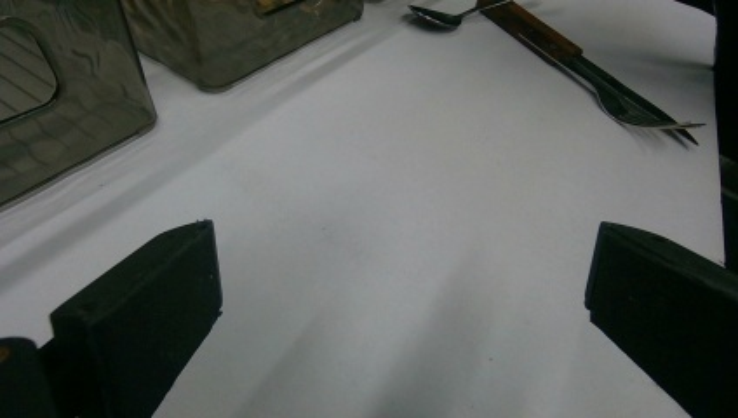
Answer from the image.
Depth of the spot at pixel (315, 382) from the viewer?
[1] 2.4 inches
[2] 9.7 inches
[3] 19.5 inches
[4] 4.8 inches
4
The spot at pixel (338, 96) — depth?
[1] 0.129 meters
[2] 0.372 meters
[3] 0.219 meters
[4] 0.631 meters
3
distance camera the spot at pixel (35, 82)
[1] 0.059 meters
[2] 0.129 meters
2
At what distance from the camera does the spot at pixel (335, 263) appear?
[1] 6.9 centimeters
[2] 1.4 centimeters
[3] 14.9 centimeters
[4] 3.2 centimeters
3
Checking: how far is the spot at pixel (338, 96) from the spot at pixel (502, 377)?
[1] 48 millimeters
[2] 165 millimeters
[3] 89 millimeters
2
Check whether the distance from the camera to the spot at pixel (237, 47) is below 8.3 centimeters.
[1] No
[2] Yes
1
